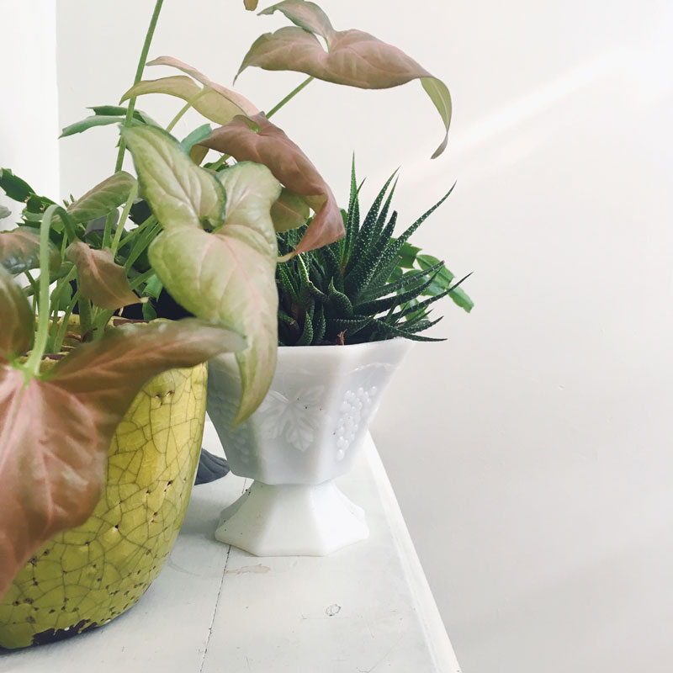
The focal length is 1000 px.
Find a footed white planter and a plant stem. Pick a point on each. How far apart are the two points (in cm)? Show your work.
Footed white planter: pixel (300, 445), depth: about 57.6 cm
Plant stem: pixel (44, 298), depth: about 39.1 cm
Offset across the image: about 12.1 cm
Depth offset = 57.6 - 39.1 = 18.5 cm
Total distance = sqrt(offset across the image^2 + depth offset^2) = sqrt(12.1^2 + 18.5^2) = 22.1 cm
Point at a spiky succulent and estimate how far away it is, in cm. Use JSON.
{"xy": [362, 282], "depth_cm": 57.3}
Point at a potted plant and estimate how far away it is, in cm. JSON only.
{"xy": [325, 378], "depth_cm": 55.3}
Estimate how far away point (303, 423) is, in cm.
56.9
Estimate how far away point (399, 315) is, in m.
0.60
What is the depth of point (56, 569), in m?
0.46
